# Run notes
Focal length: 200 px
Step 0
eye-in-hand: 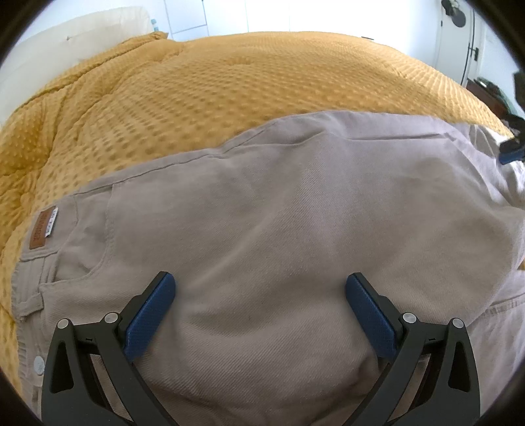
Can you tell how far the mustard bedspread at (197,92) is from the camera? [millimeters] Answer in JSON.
{"estimate_mm": 241}
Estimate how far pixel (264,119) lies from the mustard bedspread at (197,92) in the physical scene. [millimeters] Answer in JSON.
{"estimate_mm": 137}
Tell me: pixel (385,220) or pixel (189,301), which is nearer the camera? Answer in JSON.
{"estimate": "pixel (189,301)"}
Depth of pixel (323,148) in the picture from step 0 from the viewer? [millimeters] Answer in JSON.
{"estimate_mm": 160}
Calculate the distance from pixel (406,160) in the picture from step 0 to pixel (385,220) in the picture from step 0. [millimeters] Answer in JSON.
{"estimate_mm": 90}
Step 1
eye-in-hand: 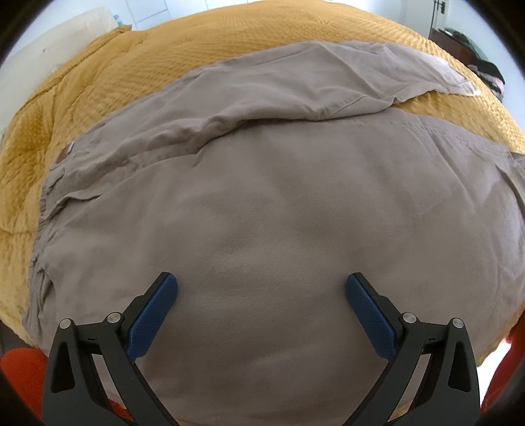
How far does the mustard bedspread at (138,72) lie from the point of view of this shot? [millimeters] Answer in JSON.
{"estimate_mm": 311}
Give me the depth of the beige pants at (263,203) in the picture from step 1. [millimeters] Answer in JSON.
{"estimate_mm": 121}
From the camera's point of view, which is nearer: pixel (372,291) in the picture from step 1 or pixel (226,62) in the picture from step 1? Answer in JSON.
{"estimate": "pixel (372,291) in the picture from step 1"}
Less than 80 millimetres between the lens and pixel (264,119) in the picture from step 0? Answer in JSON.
{"estimate": false}
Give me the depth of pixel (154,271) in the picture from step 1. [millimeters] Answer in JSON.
{"estimate_mm": 108}
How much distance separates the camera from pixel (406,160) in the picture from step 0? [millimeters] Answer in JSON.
{"estimate_mm": 161}
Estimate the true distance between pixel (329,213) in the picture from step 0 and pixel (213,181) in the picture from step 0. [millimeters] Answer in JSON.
{"estimate_mm": 86}
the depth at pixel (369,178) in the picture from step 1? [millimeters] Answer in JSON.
{"estimate_mm": 122}
